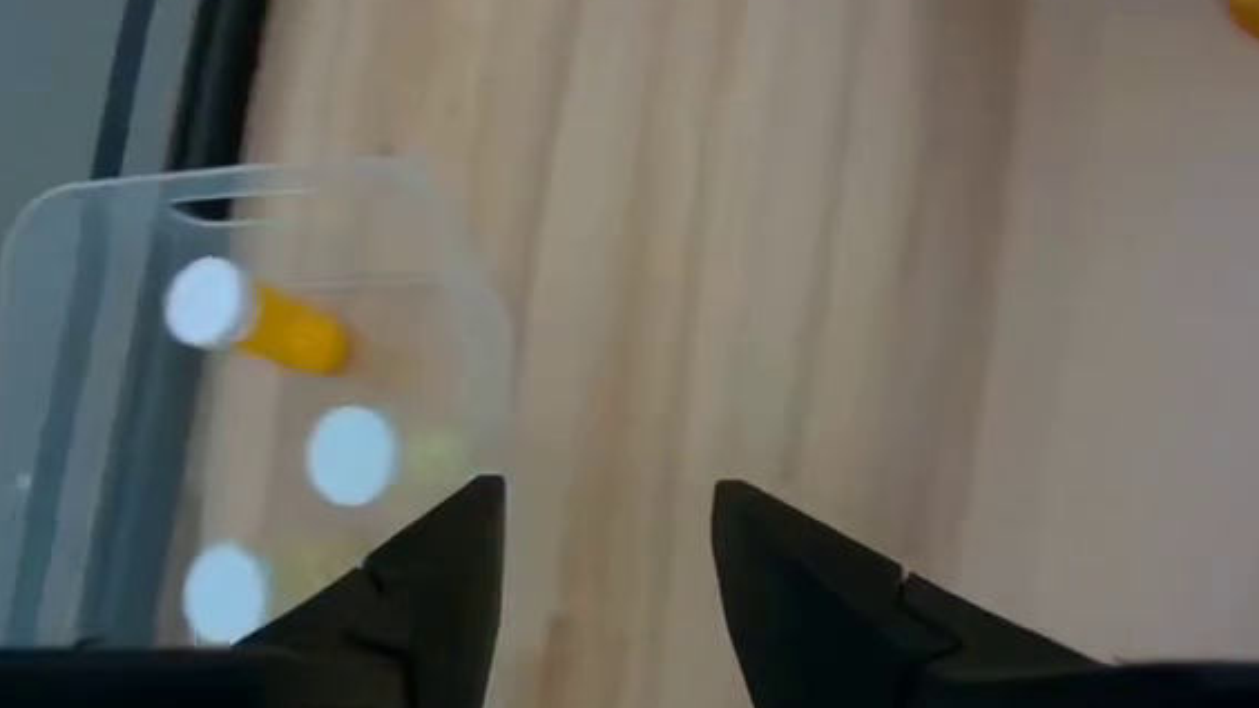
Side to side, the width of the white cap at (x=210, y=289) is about 2.3 centimeters.
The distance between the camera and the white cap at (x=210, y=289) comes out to 19.7 centimeters.
